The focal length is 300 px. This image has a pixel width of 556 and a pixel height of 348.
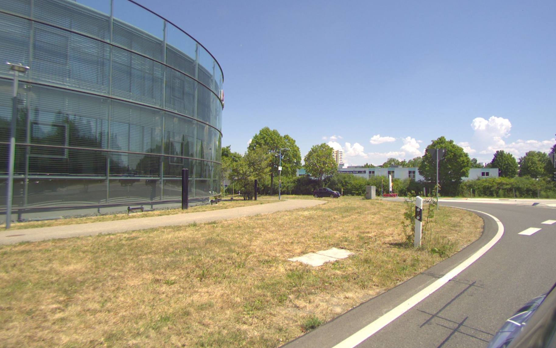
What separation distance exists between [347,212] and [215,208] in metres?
5.96

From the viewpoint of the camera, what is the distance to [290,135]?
64221mm

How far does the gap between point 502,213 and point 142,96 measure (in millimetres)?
16504

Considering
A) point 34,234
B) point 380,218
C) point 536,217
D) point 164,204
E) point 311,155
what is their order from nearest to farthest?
point 34,234 → point 380,218 → point 536,217 → point 164,204 → point 311,155

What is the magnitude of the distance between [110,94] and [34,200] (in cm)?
490

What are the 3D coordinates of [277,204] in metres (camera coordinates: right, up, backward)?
(-0.03, -1.63, -16.92)

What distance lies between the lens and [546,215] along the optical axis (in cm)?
1173

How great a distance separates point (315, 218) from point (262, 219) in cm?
183

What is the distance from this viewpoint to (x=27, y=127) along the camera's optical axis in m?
10.9

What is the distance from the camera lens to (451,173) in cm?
5760

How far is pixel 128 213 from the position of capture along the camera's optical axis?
1181 centimetres

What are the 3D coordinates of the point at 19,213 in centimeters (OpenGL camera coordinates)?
(-957, -140, -1110)

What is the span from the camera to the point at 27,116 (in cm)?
1269

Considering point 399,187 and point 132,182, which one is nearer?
point 132,182

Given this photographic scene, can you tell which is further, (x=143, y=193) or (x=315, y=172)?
(x=315, y=172)

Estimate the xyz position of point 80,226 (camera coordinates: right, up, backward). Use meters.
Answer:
(-5.67, -1.46, -8.63)

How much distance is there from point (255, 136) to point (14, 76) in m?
55.0

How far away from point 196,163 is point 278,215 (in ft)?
26.1

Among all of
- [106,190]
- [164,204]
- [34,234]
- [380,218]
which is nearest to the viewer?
[34,234]

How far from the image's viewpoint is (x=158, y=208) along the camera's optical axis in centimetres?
1482

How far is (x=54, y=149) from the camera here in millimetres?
11251

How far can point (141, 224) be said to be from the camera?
9042mm

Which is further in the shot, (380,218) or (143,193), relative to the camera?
(143,193)
